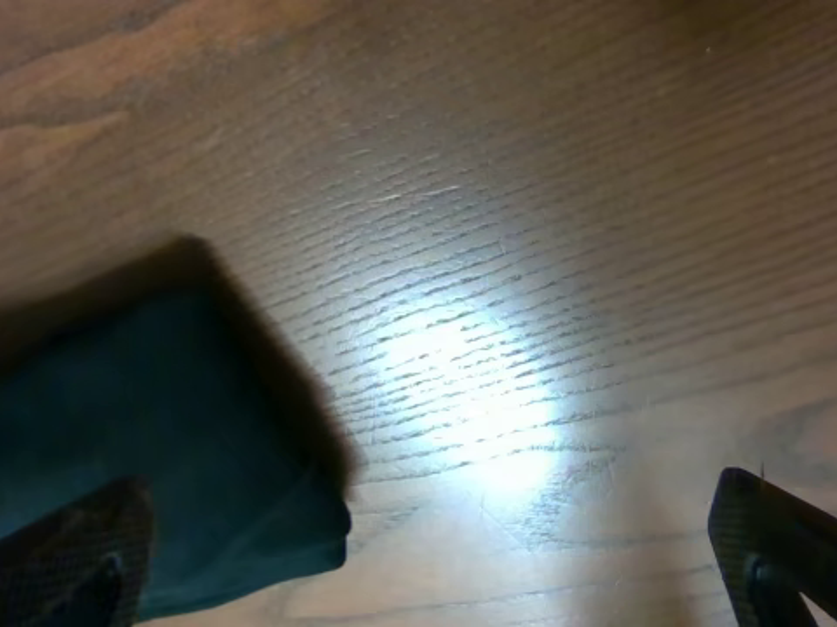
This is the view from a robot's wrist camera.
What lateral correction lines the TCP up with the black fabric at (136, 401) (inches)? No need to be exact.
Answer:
Left 4 inches
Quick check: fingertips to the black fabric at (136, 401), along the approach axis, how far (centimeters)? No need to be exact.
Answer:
11 centimeters
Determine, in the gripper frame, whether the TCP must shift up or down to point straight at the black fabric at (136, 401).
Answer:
Down
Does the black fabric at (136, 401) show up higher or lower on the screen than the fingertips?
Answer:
Higher
